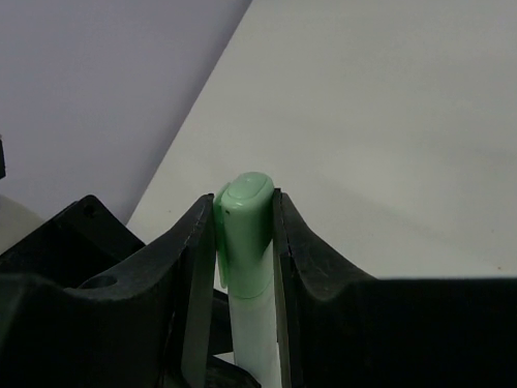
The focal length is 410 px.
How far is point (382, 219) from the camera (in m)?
0.36
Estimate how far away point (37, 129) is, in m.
0.60
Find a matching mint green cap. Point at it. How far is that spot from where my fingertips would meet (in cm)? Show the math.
Where the fingertips would meet: pixel (245, 203), depth ≈ 14.9 cm
Matching mint green cap: pixel (242, 205), depth ≈ 13.0 cm
Forward = object depth − fingertip depth = 13.0 − 14.9 = -1.9 cm
Right of the fingertips ≈ 0.0 cm
Down from the fingertips ≈ -0.2 cm
Total distance = √(forward² + right² + down²) = √((-1.9)² + 0.0² + (-0.2)²) = 1.9 cm
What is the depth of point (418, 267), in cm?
32.0
